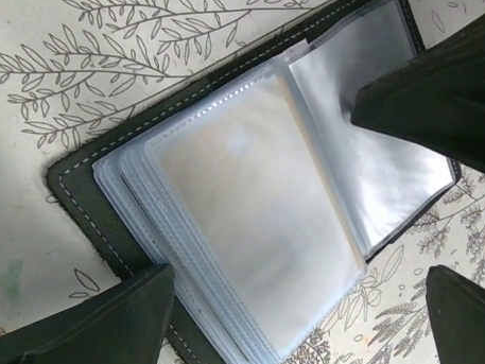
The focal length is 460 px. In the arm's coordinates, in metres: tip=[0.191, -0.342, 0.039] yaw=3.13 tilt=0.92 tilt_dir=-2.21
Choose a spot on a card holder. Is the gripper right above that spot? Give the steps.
Card holder: pixel (78, 193)
Going straight down, the gripper lands at: (269, 260)
Offset right in the picture ≈ -0.059 m
Offset up in the picture ≈ 0.026 m
Picture right, in the arm's axes = (cos(yaw), sin(yaw)) = (cos(3.13), sin(3.13)) = (-1.000, 0.012)
Picture up, in the arm's axes = (-sin(yaw), cos(yaw)) = (-0.012, -1.000)
Move = offset right * picture right + offset up * picture up = -0.059 * (-1.000, 0.012) + 0.026 * (-0.012, -1.000) = (0.059, -0.027) m
New position = tip + move = (0.191, -0.342) + (0.059, -0.027) = (0.250, -0.369) m
Length of the move = sqrt(0.059^2 + (-0.027)^2) = 0.065 m
Lined up (within 0.02 m)? 0.065 >= 0.02, so no
